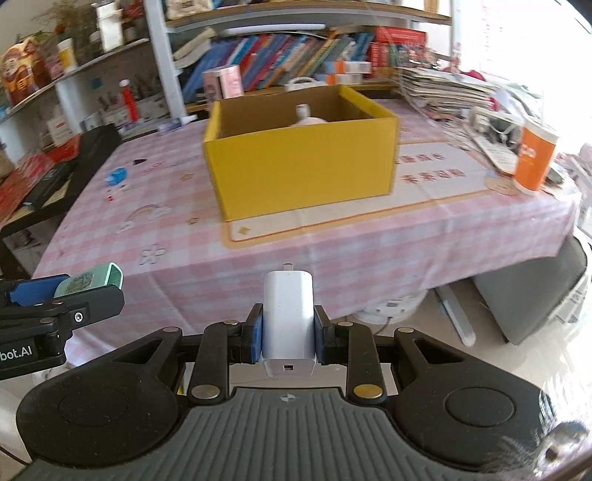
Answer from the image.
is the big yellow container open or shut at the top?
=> open
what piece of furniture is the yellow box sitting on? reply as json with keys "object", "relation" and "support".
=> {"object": "yellow box", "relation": "on", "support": "table"}
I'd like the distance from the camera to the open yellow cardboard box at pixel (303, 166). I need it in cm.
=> 32.3
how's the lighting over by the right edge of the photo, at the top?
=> very bright, washed out
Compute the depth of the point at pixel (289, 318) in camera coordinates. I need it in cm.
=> 11.7
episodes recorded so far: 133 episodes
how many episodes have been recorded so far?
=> 133 episodes
